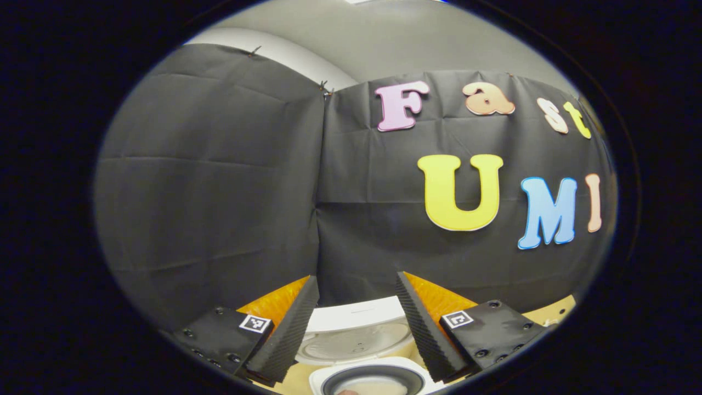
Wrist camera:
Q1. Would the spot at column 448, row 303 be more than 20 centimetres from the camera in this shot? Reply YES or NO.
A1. NO.

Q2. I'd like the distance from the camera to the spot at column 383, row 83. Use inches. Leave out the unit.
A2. 32.3

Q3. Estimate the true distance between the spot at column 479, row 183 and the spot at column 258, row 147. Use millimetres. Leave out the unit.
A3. 912

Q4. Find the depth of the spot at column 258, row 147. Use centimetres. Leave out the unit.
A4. 65.1

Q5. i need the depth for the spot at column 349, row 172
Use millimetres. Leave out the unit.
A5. 872

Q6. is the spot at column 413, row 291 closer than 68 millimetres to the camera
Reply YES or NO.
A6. NO.

